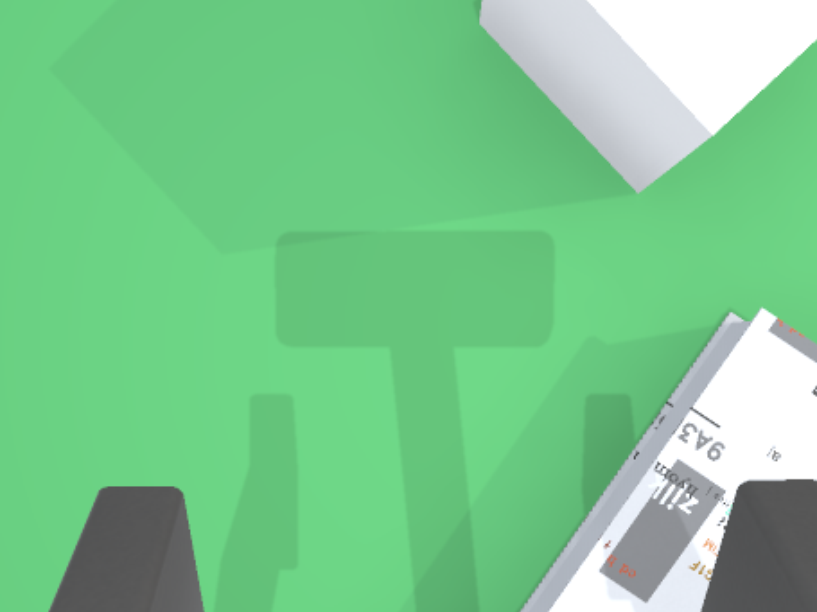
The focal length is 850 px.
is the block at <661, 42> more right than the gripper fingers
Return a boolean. True
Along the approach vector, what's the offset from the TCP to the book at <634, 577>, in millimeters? Around 50 mm to go.
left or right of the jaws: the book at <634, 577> Right, no doubt.
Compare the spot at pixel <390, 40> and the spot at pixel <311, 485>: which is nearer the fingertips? The spot at pixel <311, 485> is closer.
